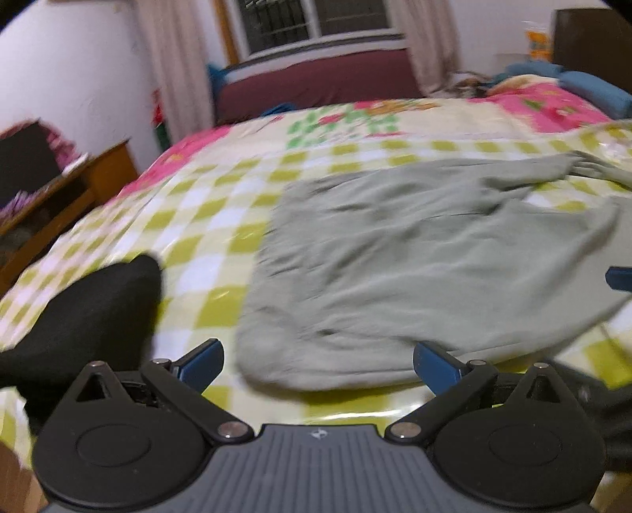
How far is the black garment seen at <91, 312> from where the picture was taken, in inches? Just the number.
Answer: 7.9
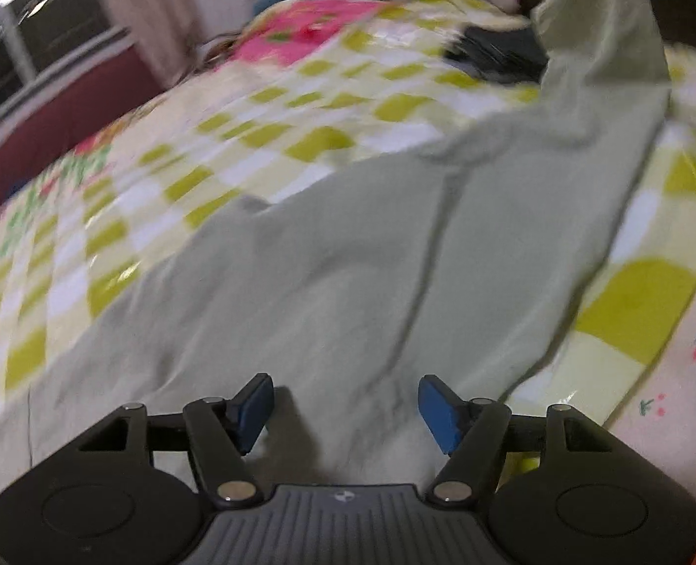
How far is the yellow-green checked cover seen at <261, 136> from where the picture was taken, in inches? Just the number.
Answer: 15.9
